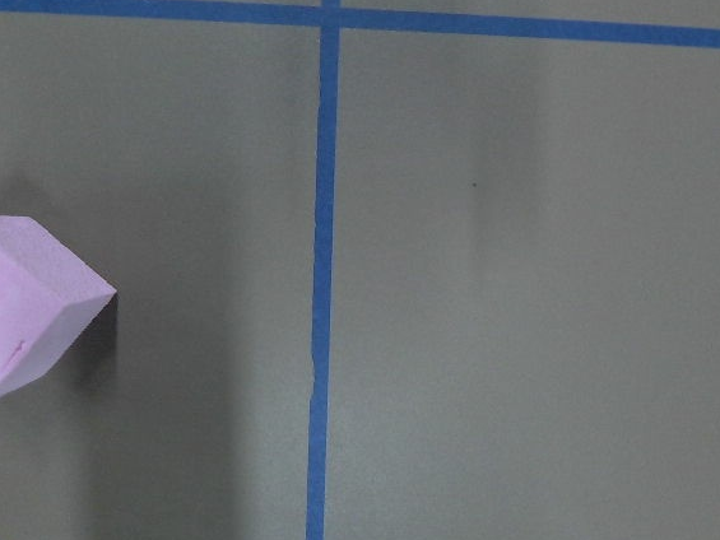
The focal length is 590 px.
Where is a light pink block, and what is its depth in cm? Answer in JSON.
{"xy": [17, 321], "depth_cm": 25.5}
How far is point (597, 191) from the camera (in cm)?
32.4
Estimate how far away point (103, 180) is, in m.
0.31
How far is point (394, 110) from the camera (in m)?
0.32
